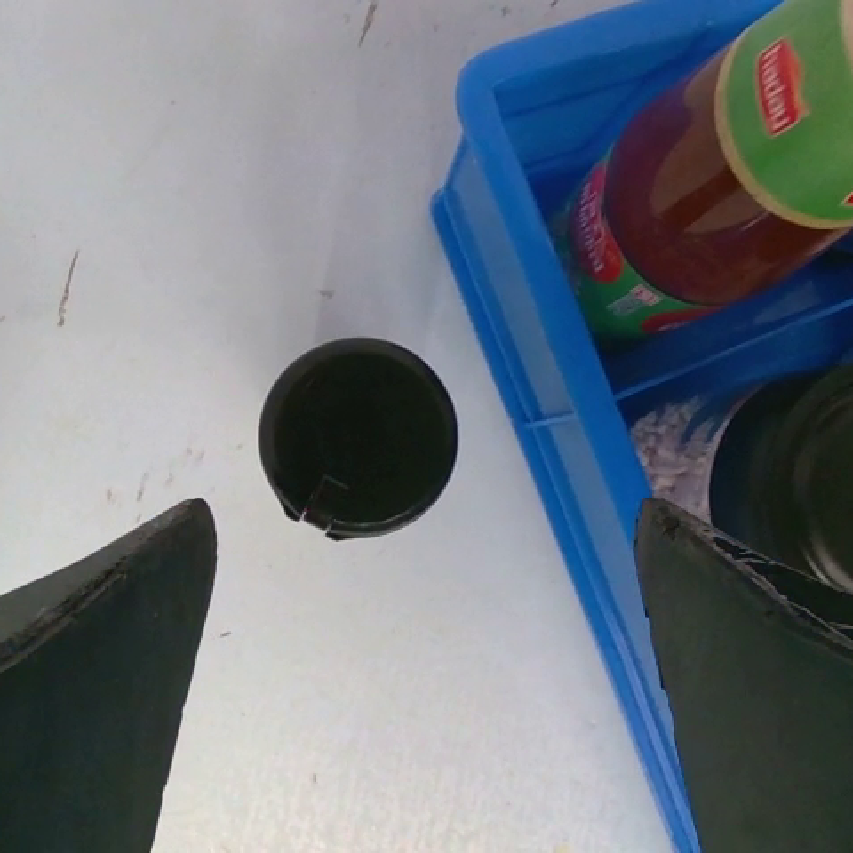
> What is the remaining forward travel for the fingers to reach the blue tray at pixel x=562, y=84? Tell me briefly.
Looks like 11.2 cm.
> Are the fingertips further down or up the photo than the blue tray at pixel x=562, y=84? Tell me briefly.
The fingertips are further down in the photo.
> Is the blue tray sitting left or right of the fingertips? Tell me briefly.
Right, I think.
